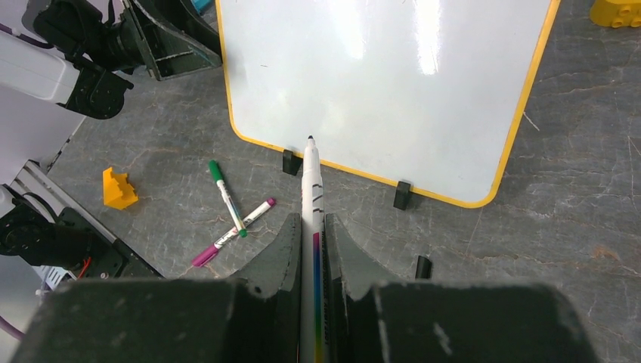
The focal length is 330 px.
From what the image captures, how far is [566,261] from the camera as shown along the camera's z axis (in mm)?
302

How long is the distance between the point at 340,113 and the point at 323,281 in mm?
268

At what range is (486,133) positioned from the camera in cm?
28.6

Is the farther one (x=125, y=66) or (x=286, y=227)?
(x=125, y=66)

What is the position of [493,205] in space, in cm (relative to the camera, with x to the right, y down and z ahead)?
(18.3, 2.3, 34.0)

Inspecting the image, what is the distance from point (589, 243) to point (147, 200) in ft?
1.882

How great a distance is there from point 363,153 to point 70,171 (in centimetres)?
58.8

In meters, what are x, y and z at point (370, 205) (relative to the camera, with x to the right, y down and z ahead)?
(0.061, 0.027, 0.387)

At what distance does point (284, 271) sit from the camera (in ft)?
0.273

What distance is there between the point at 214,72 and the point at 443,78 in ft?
1.361

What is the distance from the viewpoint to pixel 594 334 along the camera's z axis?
27.8cm

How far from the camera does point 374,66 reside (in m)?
0.310

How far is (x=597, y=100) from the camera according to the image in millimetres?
337

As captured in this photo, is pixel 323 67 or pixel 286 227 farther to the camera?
pixel 323 67

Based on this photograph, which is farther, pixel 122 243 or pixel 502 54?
pixel 122 243

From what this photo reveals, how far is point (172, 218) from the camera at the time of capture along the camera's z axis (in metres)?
0.490

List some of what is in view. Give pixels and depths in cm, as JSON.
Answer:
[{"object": "marker", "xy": [311, 181], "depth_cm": 15.1}, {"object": "whiteboard", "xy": [393, 83], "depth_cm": 30.9}]

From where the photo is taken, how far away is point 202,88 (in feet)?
1.847
